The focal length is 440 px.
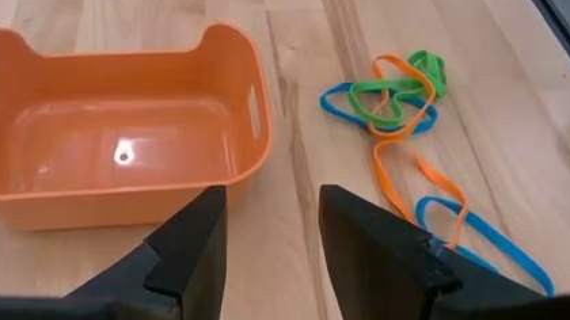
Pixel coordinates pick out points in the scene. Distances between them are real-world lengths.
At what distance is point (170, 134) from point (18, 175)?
3.49 inches

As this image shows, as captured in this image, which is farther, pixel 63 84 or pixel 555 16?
pixel 555 16

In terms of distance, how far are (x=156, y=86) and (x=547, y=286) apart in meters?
0.246

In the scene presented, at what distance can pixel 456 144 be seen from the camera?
29.8 centimetres

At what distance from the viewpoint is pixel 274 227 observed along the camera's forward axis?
24.7cm

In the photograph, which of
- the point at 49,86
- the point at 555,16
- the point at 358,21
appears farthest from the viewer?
the point at 555,16

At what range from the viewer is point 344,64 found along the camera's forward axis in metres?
0.319

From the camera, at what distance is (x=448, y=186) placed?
27.6cm

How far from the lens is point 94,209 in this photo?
0.194m

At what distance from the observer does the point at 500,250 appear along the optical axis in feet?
0.862

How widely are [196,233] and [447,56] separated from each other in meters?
0.309

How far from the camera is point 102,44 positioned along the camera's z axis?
29.5cm

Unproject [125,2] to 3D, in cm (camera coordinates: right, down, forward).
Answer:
(-12.2, -12.1, 31.8)

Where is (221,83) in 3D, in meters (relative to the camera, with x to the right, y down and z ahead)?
(-0.039, -0.047, 0.264)

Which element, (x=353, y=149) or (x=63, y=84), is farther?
(x=353, y=149)

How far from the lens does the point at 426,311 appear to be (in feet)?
0.205

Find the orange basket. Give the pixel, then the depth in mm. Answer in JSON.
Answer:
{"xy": [101, 138], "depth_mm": 252}
